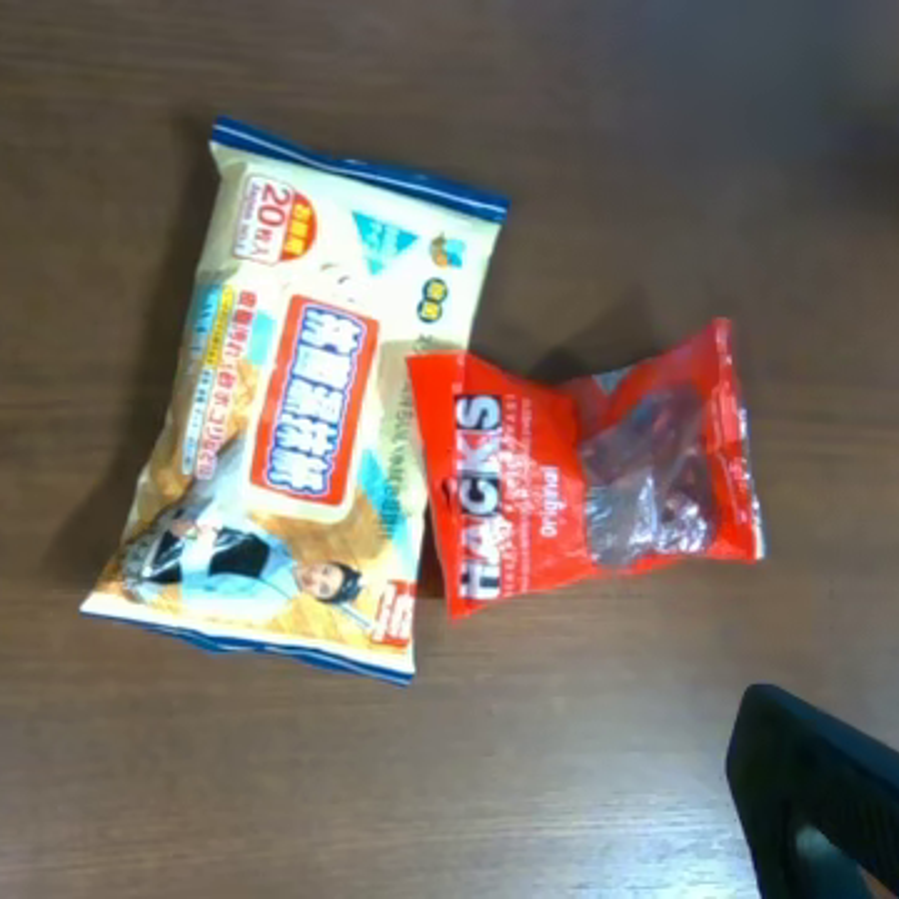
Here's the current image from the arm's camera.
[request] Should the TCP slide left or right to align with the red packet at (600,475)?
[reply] right
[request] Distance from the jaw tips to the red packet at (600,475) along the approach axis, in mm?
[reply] ~234 millimetres
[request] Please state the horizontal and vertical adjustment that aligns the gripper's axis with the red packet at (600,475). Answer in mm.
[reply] 111 millimetres to the right, then 88 millimetres down
